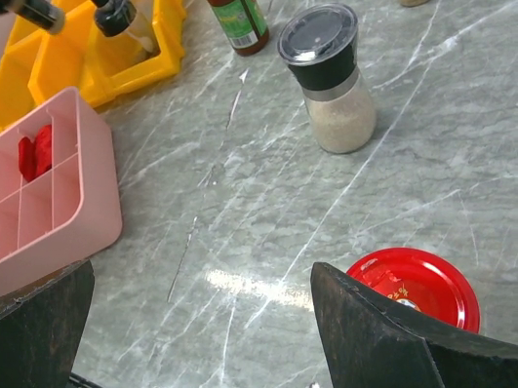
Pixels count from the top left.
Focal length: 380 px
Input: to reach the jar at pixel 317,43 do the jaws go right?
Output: yes
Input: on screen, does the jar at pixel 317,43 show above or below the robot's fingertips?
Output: above
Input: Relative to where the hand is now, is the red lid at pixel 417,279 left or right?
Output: right
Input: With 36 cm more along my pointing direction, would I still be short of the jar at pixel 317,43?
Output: no
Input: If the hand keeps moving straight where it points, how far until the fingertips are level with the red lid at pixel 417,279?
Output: 2.1 cm
